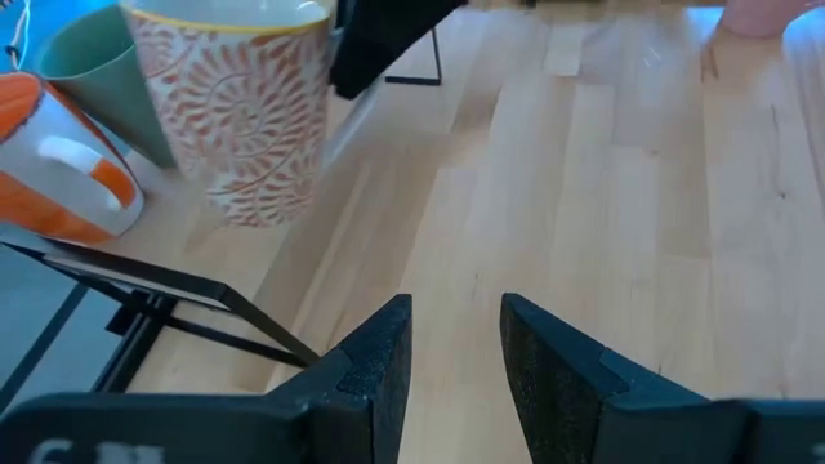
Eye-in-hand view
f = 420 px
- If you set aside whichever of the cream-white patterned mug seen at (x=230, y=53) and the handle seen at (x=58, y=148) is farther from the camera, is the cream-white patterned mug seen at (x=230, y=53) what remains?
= yes
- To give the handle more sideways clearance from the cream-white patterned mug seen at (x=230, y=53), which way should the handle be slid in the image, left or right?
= left
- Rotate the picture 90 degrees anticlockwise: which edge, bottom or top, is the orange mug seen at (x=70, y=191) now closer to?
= bottom
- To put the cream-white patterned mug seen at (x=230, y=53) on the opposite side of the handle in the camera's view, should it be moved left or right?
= left
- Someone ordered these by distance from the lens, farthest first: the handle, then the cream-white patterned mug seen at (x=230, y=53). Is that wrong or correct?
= correct
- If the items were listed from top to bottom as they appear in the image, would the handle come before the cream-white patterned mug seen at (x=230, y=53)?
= no
